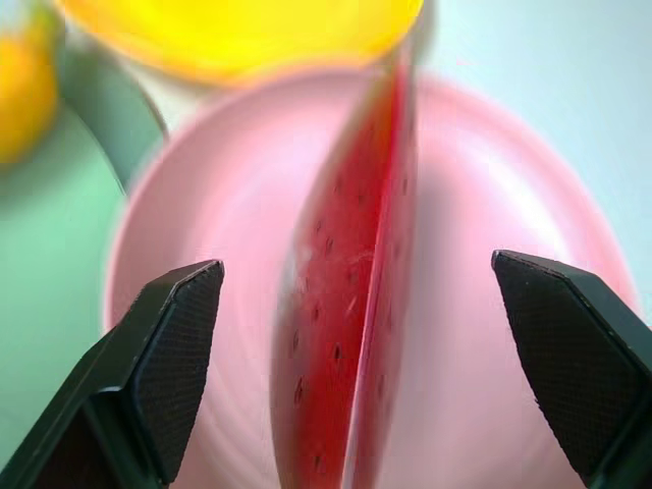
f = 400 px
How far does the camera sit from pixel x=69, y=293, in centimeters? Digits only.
14.1

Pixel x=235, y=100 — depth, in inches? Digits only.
6.3

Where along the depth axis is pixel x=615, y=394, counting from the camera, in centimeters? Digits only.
6.2

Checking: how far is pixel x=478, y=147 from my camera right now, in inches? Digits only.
7.6

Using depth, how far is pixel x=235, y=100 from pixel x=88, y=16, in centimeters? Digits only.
8.3

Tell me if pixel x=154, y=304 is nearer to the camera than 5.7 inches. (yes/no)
Yes.

